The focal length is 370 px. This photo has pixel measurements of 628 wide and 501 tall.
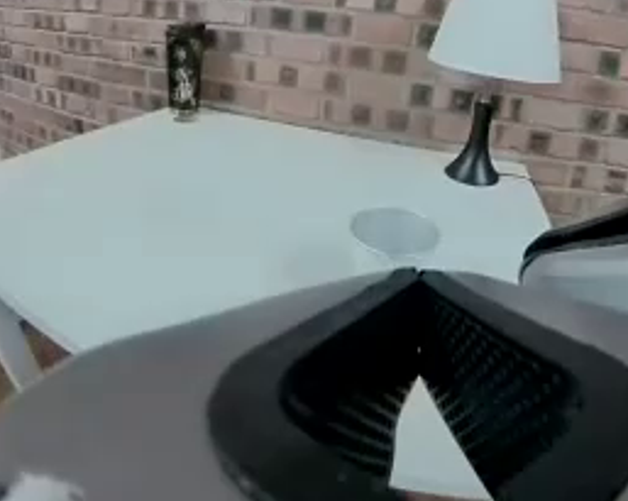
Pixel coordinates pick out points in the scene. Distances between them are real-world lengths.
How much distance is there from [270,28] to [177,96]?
256mm

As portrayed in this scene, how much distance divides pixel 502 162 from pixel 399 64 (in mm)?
290

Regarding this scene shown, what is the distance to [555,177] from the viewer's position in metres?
0.647

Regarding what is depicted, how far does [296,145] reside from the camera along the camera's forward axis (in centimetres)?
69.7

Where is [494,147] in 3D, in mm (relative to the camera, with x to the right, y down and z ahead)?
(358, -188, 661)

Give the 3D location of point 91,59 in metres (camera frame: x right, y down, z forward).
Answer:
(-0.673, -0.478, 0.945)

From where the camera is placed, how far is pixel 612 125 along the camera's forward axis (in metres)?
0.547

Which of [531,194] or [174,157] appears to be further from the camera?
[174,157]

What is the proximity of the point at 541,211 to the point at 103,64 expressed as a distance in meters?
1.134

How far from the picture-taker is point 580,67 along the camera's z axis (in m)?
0.510

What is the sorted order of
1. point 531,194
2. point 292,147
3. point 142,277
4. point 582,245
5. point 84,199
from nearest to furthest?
point 582,245 → point 142,277 → point 84,199 → point 531,194 → point 292,147

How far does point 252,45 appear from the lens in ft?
2.406

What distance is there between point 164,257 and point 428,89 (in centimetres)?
54.5

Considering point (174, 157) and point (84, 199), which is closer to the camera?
point (84, 199)

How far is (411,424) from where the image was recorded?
26.9cm

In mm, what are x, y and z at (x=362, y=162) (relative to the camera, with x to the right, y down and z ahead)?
(84, -153, 649)

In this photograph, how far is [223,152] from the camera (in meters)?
0.651

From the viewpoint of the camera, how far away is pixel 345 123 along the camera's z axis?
75.0 centimetres

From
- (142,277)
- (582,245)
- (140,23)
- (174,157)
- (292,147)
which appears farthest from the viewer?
(140,23)

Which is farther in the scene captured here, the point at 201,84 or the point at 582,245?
the point at 201,84

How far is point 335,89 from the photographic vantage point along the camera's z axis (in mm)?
717

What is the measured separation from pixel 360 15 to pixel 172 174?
0.452m

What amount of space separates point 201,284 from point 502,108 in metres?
0.596
